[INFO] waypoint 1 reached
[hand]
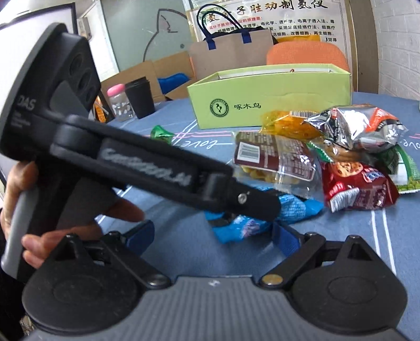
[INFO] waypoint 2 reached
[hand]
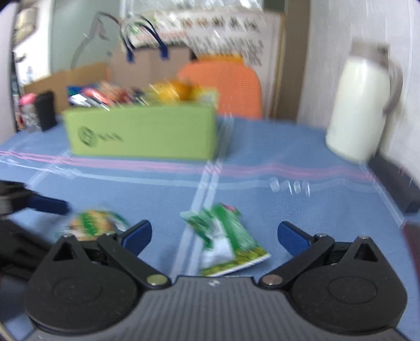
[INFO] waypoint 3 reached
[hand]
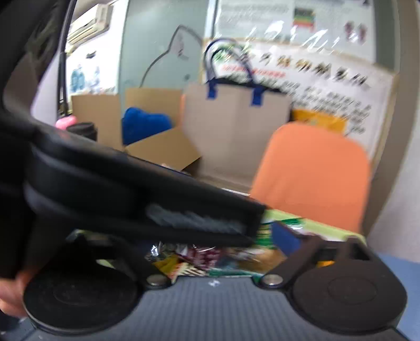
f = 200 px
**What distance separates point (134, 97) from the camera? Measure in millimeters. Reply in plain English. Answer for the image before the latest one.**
It's 325 millimetres away.

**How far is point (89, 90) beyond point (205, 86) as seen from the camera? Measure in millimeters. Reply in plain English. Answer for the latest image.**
Point (89, 90) is 947 millimetres farther back.

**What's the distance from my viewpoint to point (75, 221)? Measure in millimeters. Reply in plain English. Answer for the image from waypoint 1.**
About 106 millimetres.

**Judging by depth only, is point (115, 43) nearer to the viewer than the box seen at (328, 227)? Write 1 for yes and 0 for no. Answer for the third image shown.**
0

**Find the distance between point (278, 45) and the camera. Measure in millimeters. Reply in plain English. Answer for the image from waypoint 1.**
660 millimetres from the camera.

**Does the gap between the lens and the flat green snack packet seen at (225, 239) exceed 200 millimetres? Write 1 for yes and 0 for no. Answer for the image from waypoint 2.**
0

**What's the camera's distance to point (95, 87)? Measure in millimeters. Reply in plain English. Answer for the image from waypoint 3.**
Depth: 1601 millimetres.

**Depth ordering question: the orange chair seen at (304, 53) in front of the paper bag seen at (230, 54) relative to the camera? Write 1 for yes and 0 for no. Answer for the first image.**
1

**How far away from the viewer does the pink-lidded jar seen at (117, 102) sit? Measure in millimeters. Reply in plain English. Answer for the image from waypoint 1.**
Roughly 602 millimetres.

